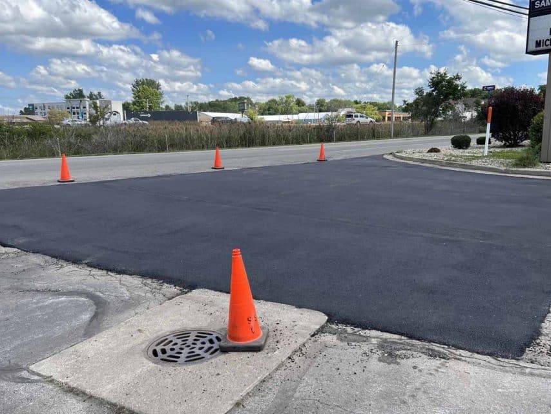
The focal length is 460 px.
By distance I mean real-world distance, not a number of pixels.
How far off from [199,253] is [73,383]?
2.90 meters

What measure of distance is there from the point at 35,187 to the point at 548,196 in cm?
1195

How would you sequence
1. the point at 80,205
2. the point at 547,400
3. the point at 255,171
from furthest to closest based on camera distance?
the point at 255,171
the point at 80,205
the point at 547,400

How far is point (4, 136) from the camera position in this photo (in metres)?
24.4

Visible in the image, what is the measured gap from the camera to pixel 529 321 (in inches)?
150

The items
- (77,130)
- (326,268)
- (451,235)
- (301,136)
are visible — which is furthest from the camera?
(301,136)

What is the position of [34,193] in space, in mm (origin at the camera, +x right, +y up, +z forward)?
(-5624, 325, 10910)

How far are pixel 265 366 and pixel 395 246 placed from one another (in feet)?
10.5

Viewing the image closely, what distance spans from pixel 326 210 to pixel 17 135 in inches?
886

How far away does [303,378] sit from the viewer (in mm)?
3086

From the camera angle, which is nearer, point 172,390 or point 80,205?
point 172,390

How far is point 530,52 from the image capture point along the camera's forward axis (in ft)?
45.6

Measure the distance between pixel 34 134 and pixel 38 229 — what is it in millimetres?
20871

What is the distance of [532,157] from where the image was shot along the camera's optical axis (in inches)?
544

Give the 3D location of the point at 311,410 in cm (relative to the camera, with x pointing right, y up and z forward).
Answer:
(21, -121, 274)

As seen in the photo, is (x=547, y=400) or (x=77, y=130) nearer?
(x=547, y=400)

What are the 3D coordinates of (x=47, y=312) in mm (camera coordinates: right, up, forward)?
(-2133, -982, 4368)

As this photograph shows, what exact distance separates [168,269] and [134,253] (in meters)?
0.91

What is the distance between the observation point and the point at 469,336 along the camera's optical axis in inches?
141

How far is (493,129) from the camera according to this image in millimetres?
20550

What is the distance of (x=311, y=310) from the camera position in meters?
4.13

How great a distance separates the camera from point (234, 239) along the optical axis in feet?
21.3

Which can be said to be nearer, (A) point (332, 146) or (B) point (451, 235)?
(B) point (451, 235)
